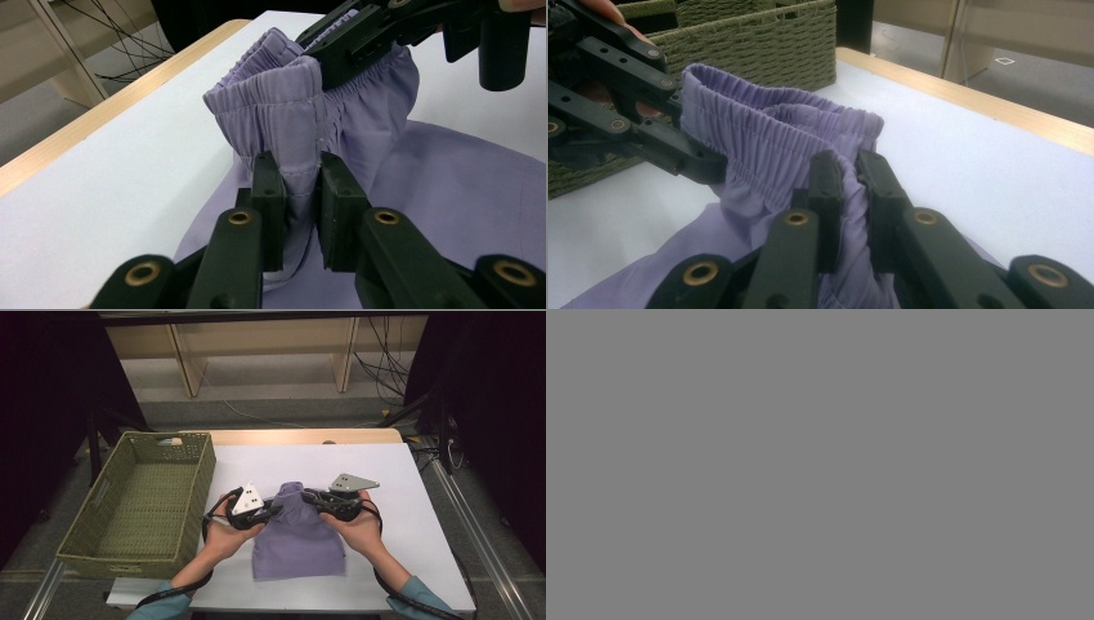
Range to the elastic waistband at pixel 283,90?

83 millimetres

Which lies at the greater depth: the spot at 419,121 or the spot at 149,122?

the spot at 149,122

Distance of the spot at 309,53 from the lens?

129 millimetres

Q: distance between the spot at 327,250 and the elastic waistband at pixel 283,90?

49 millimetres

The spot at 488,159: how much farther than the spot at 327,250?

130 millimetres

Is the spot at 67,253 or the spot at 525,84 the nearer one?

the spot at 67,253

